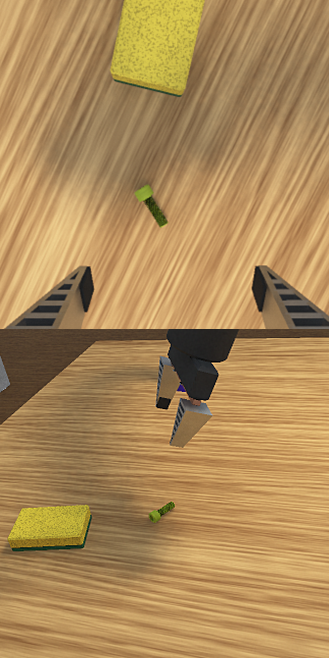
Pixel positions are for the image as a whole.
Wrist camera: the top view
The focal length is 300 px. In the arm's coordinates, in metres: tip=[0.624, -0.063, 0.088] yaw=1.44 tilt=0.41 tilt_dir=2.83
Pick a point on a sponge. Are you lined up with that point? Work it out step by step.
Sponge: at (158, 24)
Where the gripper would land: (161, 228)
Offset right in the picture ~ -0.001 m
Offset up in the picture ~ 0.174 m
Picture right, in the arm's axes = (cos(yaw), sin(yaw)) = (cos(1.44), sin(1.44)) = (0.130, 0.991)
Picture up, in the arm's axes = (-sin(yaw), cos(yaw)) = (-0.991, 0.130)
Move = offset right * picture right + offset up * picture up = -0.001 * (0.130, 0.991) + 0.174 * (-0.991, 0.130) = (-0.173, 0.022) m
New position = tip + move = (0.624, -0.063) + (-0.173, 0.022) = (0.451, -0.041) m
Distance to move = sqrt((-0.173)**2 + 0.022**2) = 0.174 m
Lined up (within 0.02 m)? 0.174 >= 0.02, so no
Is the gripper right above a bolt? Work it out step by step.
Bolt: at (151, 204)
Where the gripper would land: (161, 228)
Offset right in the picture ~ -0.009 m
Offset up in the picture ~ 0.025 m
Picture right, in the arm's axes = (cos(yaw), sin(yaw)) = (cos(1.44), sin(1.44)) = (0.130, 0.991)
Picture up, in the arm's axes = (-sin(yaw), cos(yaw)) = (-0.991, 0.130)
Move = offset right * picture right + offset up * picture up = -0.009 * (0.130, 0.991) + 0.025 * (-0.991, 0.130) = (-0.026, -0.006) m
New position = tip + move = (0.624, -0.063) + (-0.026, -0.006) = (0.598, -0.069) m
Distance to move = sqrt((-0.026)**2 + (-0.006)**2) = 0.027 m
Lined up (within 0.02 m)? 0.027 >= 0.02, so no
